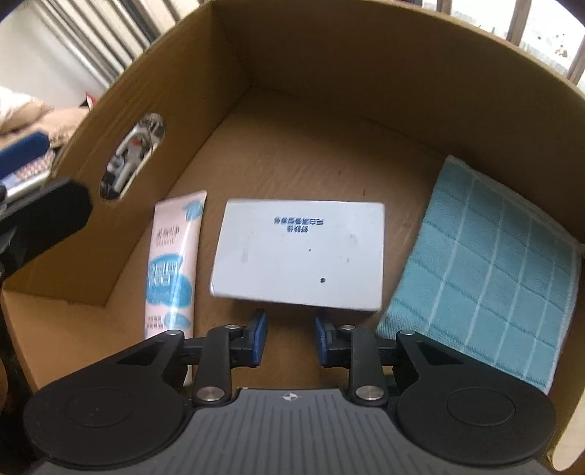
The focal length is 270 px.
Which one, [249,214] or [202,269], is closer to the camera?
[249,214]

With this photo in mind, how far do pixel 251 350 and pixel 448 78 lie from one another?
0.174 meters

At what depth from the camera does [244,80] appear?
0.223m

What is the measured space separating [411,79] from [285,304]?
16.9cm

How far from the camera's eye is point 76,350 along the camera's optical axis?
0.132 metres

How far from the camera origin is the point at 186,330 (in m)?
0.168

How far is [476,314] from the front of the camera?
0.470ft

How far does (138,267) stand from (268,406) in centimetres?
21.2

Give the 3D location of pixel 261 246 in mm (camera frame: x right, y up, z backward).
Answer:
(-17, 3, -154)

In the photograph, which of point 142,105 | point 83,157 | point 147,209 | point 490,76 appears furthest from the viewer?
point 147,209

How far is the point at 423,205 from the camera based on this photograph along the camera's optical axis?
0.576ft

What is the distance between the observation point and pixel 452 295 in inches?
5.91

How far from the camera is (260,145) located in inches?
8.71

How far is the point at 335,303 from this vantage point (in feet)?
0.426

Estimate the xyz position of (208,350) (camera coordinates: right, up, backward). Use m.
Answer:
(-0.026, -0.031, -0.080)

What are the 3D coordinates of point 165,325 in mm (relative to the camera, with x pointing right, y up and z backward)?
(-83, -49, -163)

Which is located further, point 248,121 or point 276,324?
point 248,121

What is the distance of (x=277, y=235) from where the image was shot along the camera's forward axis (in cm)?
15.4

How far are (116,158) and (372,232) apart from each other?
18.4cm

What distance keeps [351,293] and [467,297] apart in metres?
0.087

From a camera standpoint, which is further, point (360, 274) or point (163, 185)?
point (163, 185)

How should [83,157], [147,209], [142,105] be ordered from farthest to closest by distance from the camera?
[147,209], [142,105], [83,157]

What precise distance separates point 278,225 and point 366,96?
11.7 centimetres
